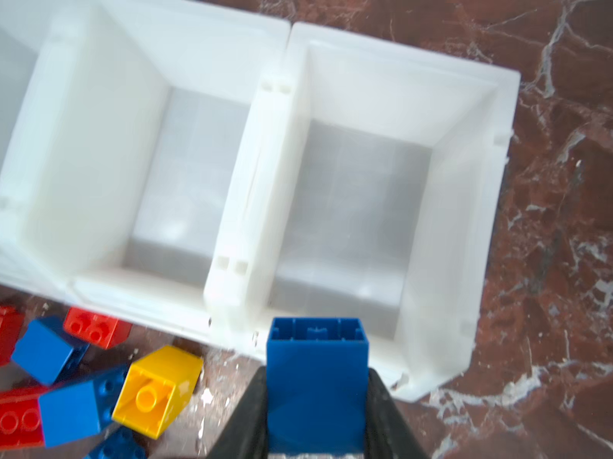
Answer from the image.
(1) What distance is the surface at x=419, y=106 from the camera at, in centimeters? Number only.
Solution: 15.7
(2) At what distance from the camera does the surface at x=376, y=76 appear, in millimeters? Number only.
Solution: 143
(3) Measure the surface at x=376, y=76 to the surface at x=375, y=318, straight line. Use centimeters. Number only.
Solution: 15.2
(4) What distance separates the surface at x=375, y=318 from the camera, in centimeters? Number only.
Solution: 19.5
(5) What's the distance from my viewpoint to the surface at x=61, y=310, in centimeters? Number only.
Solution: 21.7
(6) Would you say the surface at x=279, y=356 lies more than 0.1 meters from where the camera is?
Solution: no
